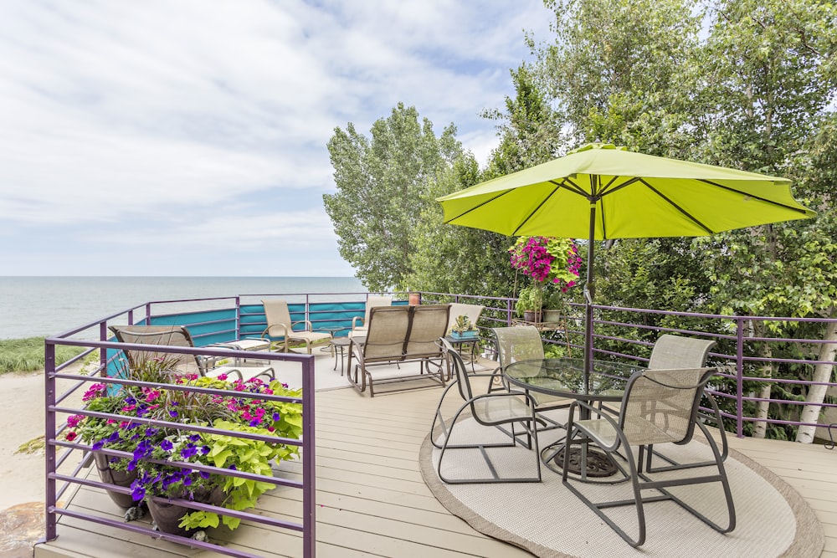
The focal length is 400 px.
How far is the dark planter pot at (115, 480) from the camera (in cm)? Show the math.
Endpoints: (99, 452), (126, 509)
Physical size ~ 34.7 cm
Size in the image = sqrt((126 - 99)**2 + (509 - 452)**2) = 63 px
Depth = focal length * physical size / size in the image = 400 * 34.7 / 63 = 220.3 cm
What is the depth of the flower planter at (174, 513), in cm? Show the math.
Endpoints: (147, 507), (222, 497)
Physical size ~ 37.5 cm
Size in the image = sqrt((222 - 147)**2 + (507 - 497)**2) = 76 px
Depth = focal length * physical size / size in the image = 400 * 37.5 / 76 = 197.4 cm
